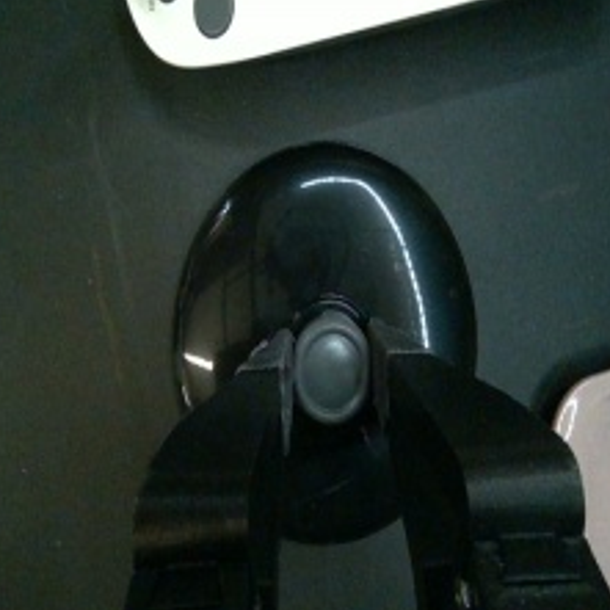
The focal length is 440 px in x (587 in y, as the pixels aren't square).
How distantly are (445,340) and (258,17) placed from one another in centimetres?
10.3

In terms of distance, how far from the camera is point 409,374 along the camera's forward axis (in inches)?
4.16

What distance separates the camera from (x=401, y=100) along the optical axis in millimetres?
163

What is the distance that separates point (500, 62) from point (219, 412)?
14.7 centimetres

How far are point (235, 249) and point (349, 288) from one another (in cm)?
4.1

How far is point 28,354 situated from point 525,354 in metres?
0.191

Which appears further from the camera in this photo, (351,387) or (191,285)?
(191,285)

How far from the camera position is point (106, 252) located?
161 mm

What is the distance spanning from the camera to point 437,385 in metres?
0.099

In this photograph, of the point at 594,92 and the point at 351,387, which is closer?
the point at 351,387

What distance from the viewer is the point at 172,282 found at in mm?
163

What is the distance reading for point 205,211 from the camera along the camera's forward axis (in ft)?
0.531

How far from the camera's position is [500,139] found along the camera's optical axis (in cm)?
16.6

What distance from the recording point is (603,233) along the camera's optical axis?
170 millimetres

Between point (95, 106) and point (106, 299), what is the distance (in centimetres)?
5.3

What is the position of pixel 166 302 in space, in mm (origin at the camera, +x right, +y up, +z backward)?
(-52, 1, -163)

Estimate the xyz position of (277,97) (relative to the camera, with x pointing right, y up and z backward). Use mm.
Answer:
(-10, 58, -161)

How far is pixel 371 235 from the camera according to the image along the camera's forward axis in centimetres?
15.3

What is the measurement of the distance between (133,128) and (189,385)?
0.241 ft

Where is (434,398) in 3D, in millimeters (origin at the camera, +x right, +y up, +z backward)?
(28, -15, -93)
